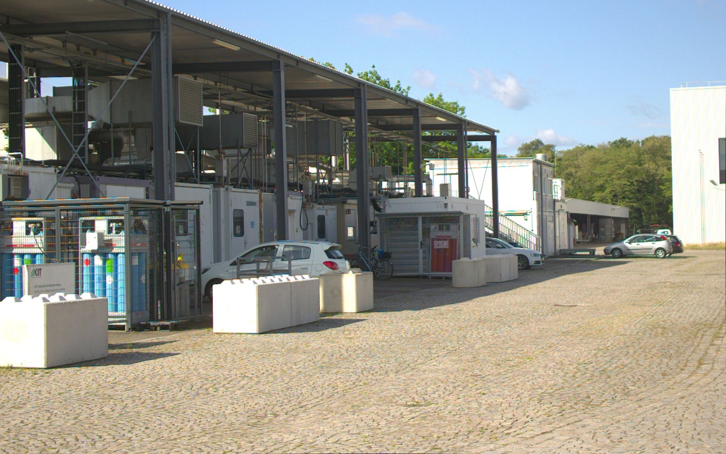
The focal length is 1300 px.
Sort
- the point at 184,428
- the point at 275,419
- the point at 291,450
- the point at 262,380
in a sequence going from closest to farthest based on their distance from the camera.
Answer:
the point at 291,450
the point at 184,428
the point at 275,419
the point at 262,380

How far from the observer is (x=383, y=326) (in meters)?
23.1

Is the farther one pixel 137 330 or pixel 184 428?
pixel 137 330

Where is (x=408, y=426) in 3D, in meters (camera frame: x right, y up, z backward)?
(0.42, -1.75, -11.22)

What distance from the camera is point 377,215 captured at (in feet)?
147

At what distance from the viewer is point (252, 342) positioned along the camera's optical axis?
19620 millimetres

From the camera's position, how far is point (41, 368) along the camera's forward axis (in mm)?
16031

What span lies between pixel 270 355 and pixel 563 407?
649cm

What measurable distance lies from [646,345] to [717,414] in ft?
24.5

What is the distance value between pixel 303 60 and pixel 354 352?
21.3 metres

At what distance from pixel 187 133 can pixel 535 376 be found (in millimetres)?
21819

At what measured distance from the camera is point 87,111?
34683 millimetres

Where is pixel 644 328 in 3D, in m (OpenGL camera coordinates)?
(4.88, -1.81, -22.28)

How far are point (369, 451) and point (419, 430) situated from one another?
1.23m

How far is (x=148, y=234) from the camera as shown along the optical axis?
22484 mm

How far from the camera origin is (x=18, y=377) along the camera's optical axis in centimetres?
1512

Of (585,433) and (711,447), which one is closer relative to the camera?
(711,447)

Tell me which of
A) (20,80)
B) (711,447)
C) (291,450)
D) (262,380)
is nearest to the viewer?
(711,447)

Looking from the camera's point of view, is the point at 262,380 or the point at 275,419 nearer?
the point at 275,419

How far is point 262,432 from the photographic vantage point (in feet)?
36.2

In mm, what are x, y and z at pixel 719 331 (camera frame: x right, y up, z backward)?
(5951, -1788, -21470)

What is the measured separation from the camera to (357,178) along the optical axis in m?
56.1

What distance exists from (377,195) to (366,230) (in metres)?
5.86
